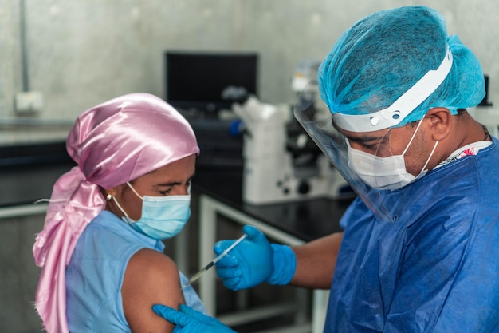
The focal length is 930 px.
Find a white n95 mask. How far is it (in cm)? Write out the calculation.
Location: (384, 168)
Edges: (348, 165), (427, 170)
Apparent size = √((427 − 348)² + (170 − 165)²) = 79 px
Real size ≈ 14.4 cm
Distance = focal length × real size ÷ apparent size = 930 × 14.4 ÷ 79 = 169.5 cm
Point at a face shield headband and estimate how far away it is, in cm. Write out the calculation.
Location: (399, 103)
Edges: (347, 130), (450, 68)
Apparent size = √((450 − 347)² + (130 − 68)²) = 120 px
Real size ≈ 20.8 cm
Distance = focal length × real size ÷ apparent size = 930 × 20.8 ÷ 120 = 161.2 cm
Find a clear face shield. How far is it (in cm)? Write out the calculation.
Location: (374, 144)
Edges: (296, 116), (428, 160)
Apparent size = √((428 − 296)² + (160 − 116)²) = 139 px
Real size ≈ 25.3 cm
Distance = focal length × real size ÷ apparent size = 930 × 25.3 ÷ 139 = 169.3 cm
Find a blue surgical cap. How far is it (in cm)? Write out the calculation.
Location: (398, 64)
Edges: (320, 69), (479, 62)
Apparent size = √((479 − 320)² + (69 − 62)²) = 159 px
Real size ≈ 27.6 cm
Distance = focal length × real size ÷ apparent size = 930 × 27.6 ÷ 159 = 161.4 cm
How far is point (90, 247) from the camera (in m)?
1.839
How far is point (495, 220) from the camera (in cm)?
156.2
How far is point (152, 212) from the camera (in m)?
1.897
